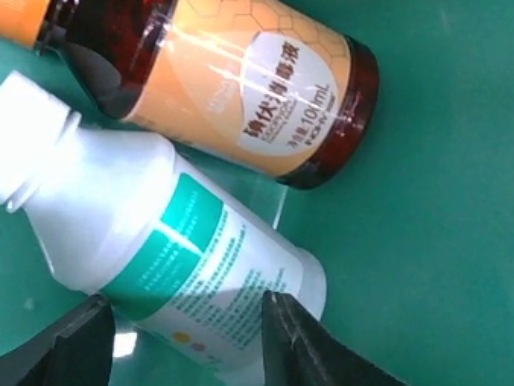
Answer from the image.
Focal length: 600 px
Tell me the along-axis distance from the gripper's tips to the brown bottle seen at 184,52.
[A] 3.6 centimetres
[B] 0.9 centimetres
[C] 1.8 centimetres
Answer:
[A]
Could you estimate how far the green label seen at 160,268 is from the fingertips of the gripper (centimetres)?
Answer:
1.6 centimetres
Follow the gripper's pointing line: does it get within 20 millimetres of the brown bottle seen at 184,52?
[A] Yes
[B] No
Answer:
[B]
